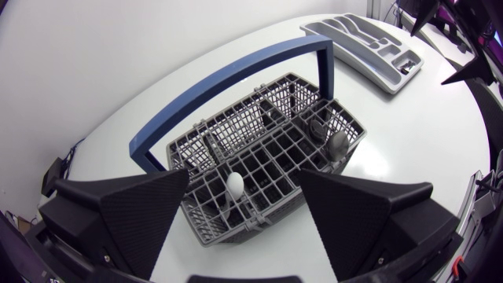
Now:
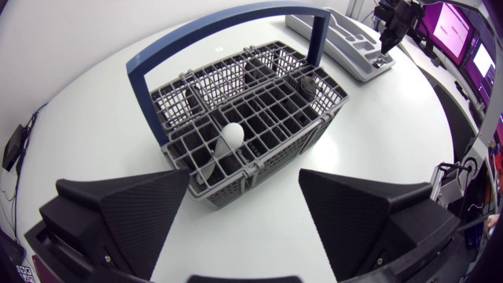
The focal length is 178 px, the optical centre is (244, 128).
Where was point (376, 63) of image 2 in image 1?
[404, 67]
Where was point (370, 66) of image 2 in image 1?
[398, 73]
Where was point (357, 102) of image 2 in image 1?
[388, 119]
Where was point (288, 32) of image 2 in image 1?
hidden
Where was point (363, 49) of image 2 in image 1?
[389, 53]
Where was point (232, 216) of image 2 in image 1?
[255, 251]
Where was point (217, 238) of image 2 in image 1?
[240, 270]
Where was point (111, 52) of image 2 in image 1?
[141, 89]
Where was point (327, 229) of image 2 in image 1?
on the gripper
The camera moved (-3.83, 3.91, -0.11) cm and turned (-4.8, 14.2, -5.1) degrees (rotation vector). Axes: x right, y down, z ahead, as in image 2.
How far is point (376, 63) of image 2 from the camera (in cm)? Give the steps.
Match in image 1: (404, 67)
Lens distortion: too large to triangulate
Depth ≈ 42.2 cm
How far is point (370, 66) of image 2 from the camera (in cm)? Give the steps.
Match in image 1: (398, 73)
Lens distortion: too large to triangulate
Depth ≈ 38.5 cm
